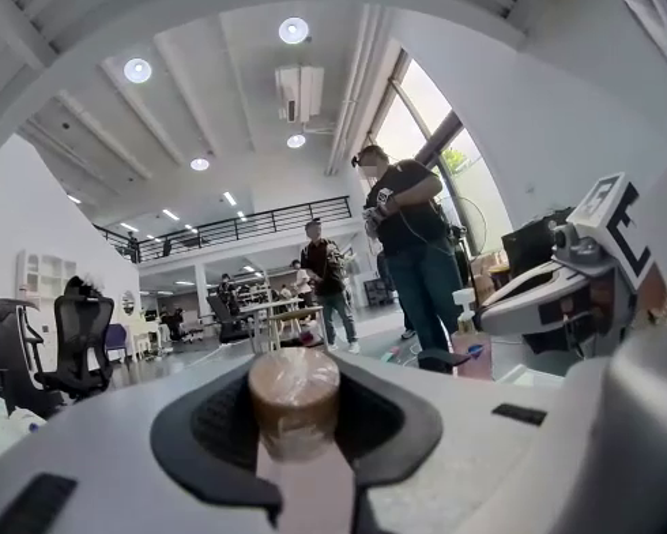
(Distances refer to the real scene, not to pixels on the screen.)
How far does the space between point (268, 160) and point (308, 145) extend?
146.3 centimetres

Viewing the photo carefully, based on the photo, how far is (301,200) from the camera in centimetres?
640.7

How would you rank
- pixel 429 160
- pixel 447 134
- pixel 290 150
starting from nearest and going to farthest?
pixel 447 134
pixel 429 160
pixel 290 150

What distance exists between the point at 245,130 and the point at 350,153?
10.864 ft

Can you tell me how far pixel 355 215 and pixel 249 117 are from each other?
14.387ft

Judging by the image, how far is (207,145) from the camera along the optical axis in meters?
5.125

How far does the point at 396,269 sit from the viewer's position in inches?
58.35

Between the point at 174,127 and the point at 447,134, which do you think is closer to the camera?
the point at 447,134

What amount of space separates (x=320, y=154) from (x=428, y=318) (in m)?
6.927

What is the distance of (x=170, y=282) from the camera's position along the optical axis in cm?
542.8

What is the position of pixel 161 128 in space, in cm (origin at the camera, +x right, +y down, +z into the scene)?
(-466.9, -393.4, 375.8)

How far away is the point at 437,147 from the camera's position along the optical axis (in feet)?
10.178

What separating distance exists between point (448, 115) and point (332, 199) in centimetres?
441.0

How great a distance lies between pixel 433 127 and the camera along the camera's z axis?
10.212 ft

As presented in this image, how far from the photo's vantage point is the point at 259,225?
6037 millimetres

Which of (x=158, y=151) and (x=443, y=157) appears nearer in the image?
(x=443, y=157)

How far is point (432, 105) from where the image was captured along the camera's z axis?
292.2 cm

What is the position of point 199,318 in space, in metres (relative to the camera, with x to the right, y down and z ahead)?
(-3.901, 1.592, 5.192)

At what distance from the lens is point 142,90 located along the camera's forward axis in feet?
8.275

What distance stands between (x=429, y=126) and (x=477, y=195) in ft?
4.983

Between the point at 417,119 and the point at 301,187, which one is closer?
the point at 417,119

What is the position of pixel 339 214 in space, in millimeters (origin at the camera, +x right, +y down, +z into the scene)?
(224, -1704, 6612)

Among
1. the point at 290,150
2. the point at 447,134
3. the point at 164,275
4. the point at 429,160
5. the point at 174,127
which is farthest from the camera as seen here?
the point at 290,150
